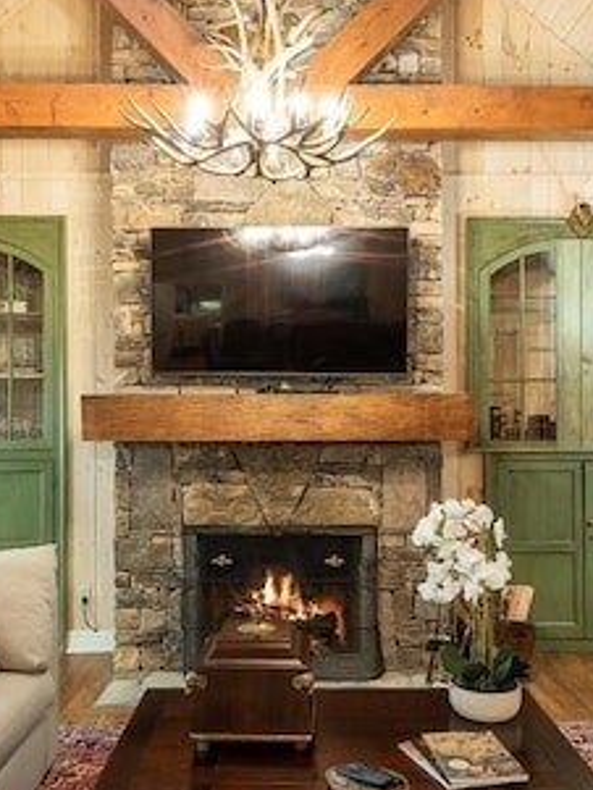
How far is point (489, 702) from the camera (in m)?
2.332
